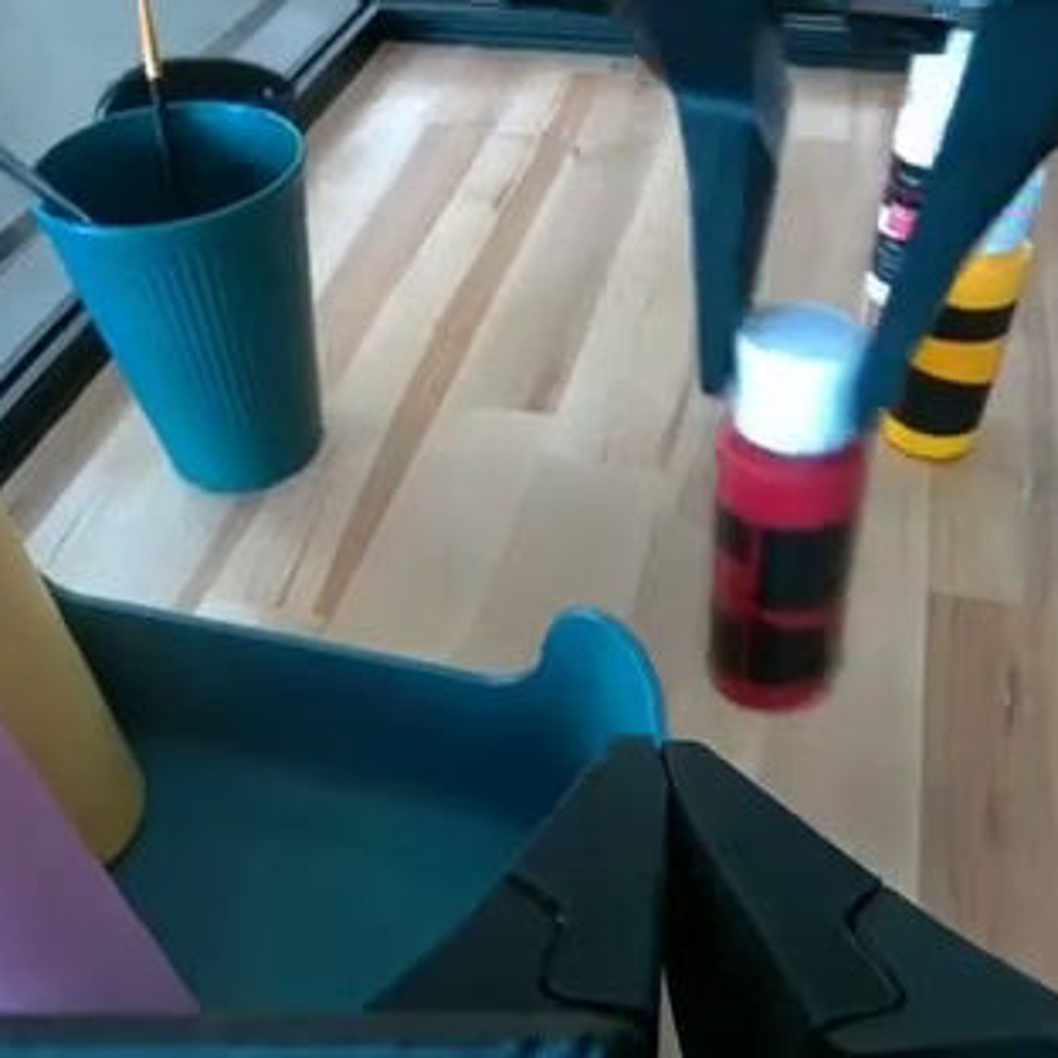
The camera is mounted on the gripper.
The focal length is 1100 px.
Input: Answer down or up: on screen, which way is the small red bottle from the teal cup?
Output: down
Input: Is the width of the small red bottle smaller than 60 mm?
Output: yes
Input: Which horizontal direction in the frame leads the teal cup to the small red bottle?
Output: right
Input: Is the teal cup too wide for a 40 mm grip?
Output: yes
